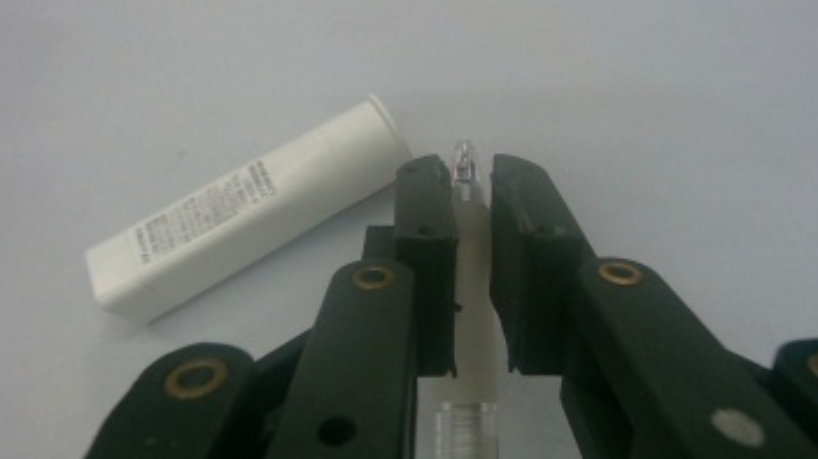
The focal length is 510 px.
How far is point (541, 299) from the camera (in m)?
0.076
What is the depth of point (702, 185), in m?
0.144
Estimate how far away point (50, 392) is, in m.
0.134
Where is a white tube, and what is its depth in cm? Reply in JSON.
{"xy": [248, 203], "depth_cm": 13.2}
